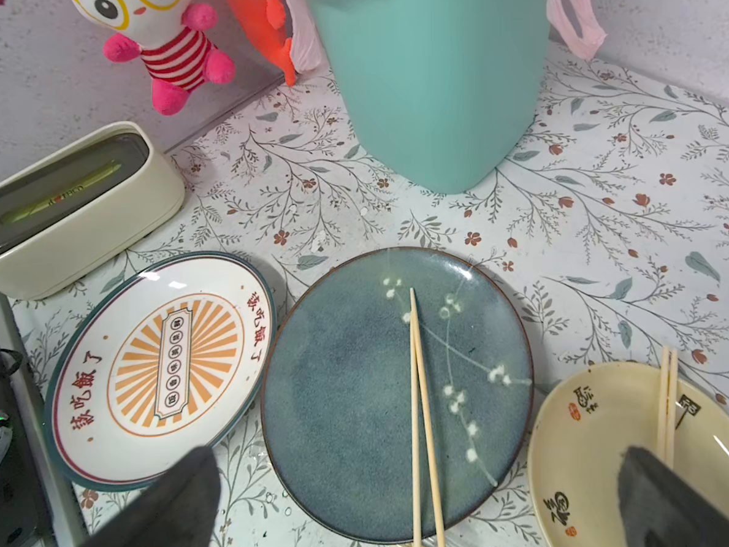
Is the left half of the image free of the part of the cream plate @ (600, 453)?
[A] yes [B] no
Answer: A
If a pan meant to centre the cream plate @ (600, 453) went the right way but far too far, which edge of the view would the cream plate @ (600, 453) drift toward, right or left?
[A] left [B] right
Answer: A
